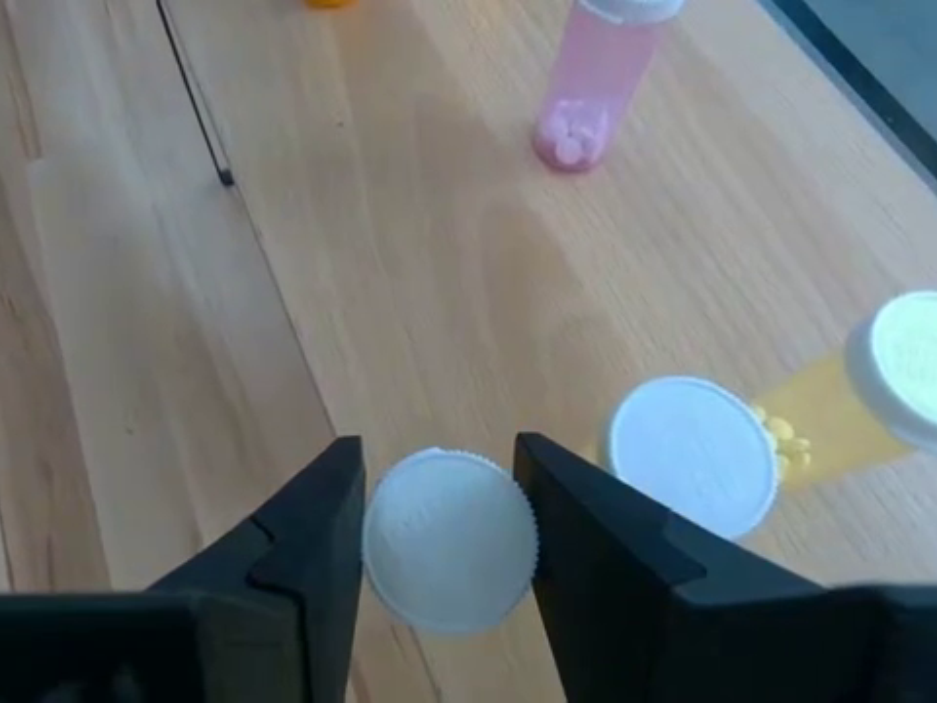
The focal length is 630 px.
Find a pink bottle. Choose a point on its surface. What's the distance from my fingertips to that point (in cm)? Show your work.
Where the fingertips would meet: at (447, 460), depth ≈ 10.9 cm
Pink bottle: at (619, 65), depth ≈ 15.8 cm
Forward = object depth - fingertip depth = 15.8 - 10.9 = 4.9 cm
Right of the fingertips ≈ 4.8 cm
Down from the fingertips ≈ -9.1 cm
Total distance = √(forward² + right² + down²) = √(4.9² + 4.8² + (-9.1)²) = 11.4 cm
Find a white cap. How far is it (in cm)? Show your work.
Position in the image: (449, 543)
Edges: (450, 452), (450, 633)
Size in the image = 633 - 452 = 181 px
Physical size ≈ 2.5 cm
Depth = focal length · physical size / size in the image = 630 · 2.5 / 181 = 8.7 cm
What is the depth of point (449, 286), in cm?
18.0
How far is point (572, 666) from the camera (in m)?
0.081
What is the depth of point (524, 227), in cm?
18.8
